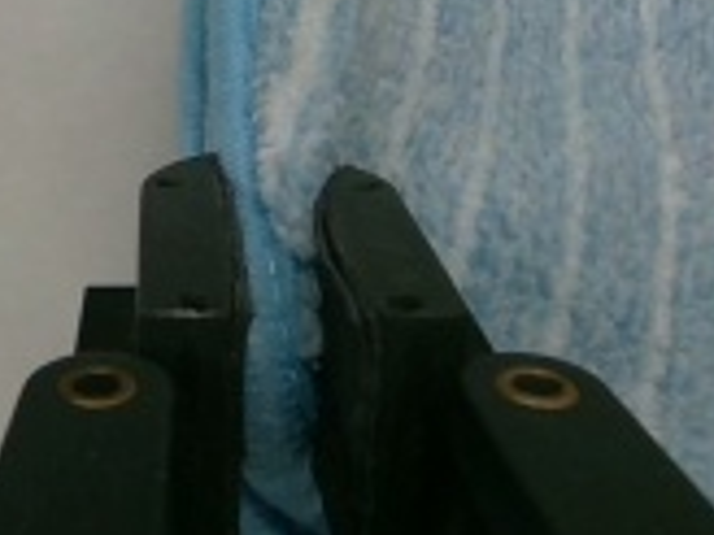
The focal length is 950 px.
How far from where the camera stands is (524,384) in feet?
0.247

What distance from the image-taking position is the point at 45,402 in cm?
6.5

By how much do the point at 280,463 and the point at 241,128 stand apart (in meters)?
0.039

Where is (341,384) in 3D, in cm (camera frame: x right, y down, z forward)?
(-0.2, 1.0, 8.5)

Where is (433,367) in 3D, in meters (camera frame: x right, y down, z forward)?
(0.006, 0.008, 0.078)

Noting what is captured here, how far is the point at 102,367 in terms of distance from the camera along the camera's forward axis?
70mm

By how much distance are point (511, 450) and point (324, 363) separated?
0.026 m

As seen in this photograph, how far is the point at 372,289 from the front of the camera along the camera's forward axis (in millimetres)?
80

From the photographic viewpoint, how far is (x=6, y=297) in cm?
16.1

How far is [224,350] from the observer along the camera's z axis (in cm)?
7.6

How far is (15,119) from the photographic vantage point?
178mm

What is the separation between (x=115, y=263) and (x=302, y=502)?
3.48 inches

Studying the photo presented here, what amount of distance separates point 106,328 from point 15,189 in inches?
3.96

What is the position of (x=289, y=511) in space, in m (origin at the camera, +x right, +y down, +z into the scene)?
(-0.007, 0.022, 0.089)

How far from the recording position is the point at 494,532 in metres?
0.067

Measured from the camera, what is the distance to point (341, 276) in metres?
0.085

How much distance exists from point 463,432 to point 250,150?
0.150 feet
